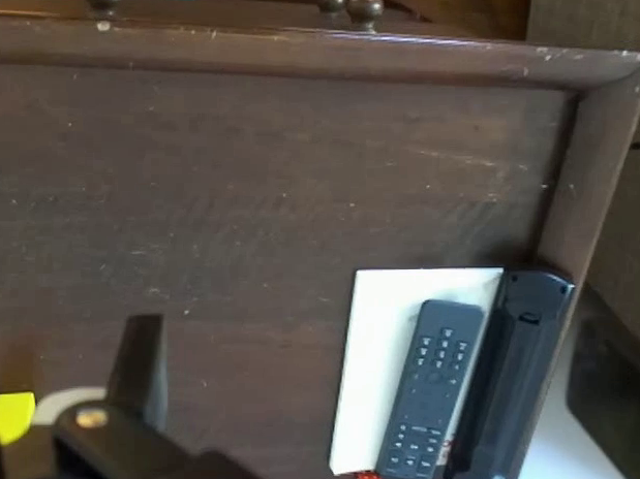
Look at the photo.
> How much distance separates the camera from the point at (568,315), in centimetres? Answer in JSON.
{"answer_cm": 55}
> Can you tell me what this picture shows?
A dark brown wooden surface with a raised rim holds a dark remote on a flat white item beside a long black object, with part of a black gripper at the lower left.
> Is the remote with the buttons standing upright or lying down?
Lying down
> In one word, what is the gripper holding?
Nothing
> Out of the dark remote at (431,392) and the point at (195,219), which one is the farther away? Answer in JSON.
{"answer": "dark remote"}
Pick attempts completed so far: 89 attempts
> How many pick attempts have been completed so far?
So far, 89 pick attempts have been completed.
